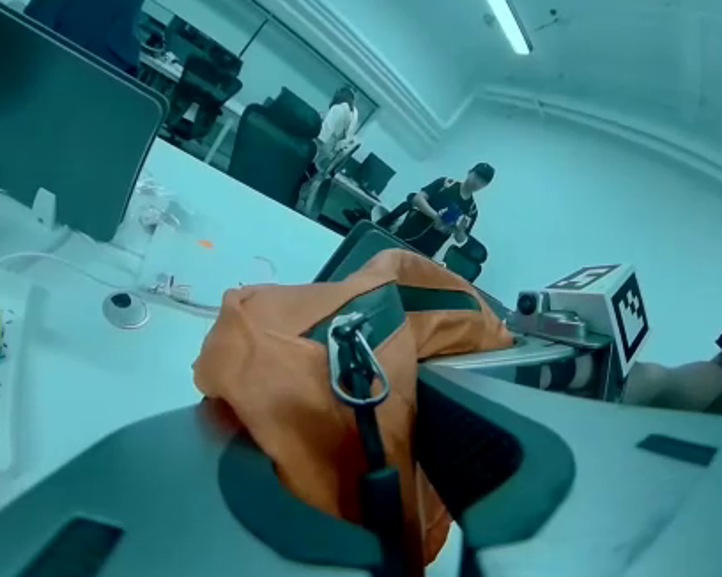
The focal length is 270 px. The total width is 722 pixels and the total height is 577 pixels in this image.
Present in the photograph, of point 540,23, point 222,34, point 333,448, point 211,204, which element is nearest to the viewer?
point 333,448

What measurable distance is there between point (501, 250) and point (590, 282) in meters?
2.198

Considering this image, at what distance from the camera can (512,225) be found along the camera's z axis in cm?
206.0

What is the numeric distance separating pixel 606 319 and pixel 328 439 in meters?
0.182

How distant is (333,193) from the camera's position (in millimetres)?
2971

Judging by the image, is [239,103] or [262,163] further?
[239,103]

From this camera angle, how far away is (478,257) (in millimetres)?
2052

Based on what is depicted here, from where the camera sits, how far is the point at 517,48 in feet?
4.741

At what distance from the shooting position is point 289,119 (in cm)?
114.8

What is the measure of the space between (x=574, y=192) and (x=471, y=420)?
2.529 meters

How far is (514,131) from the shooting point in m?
2.199

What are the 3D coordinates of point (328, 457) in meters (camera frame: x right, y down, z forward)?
(-0.011, 0.056, 0.085)

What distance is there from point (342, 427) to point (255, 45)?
11.498ft

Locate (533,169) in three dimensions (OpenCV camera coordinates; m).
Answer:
(1.597, -1.063, 1.997)

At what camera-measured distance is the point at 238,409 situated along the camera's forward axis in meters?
0.079

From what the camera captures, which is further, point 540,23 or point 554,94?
point 554,94

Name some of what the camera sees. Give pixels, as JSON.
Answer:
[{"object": "metal zip ring", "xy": [354, 363]}]

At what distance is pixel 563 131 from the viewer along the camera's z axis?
72.04 inches
